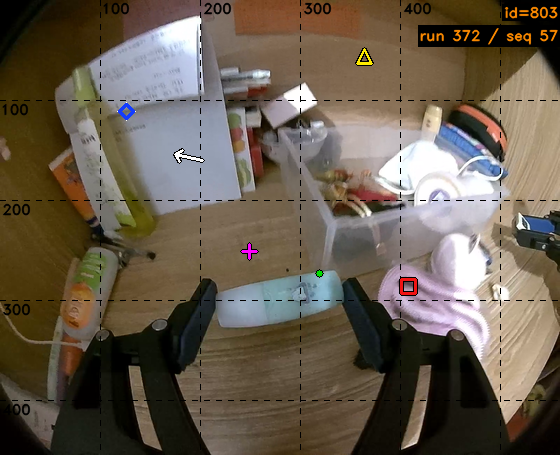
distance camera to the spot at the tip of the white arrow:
0.215 m
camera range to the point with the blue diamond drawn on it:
0.163 m
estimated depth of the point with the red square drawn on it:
0.147 m
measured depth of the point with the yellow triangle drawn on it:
0.267 m
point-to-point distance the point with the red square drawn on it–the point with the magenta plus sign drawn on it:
0.150 m
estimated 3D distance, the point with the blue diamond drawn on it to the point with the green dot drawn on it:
0.244 m
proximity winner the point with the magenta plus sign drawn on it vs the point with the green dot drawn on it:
The point with the green dot drawn on it
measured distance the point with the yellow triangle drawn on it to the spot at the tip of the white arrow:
0.348 m
